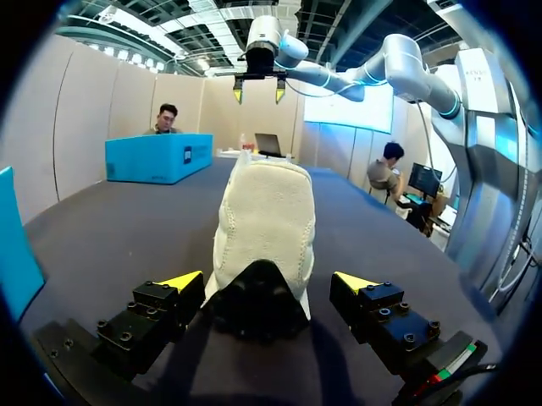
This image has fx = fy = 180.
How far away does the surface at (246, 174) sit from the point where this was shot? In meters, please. 0.09 m
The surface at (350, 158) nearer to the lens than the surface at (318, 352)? no
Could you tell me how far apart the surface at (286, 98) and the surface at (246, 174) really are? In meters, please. 2.47 m
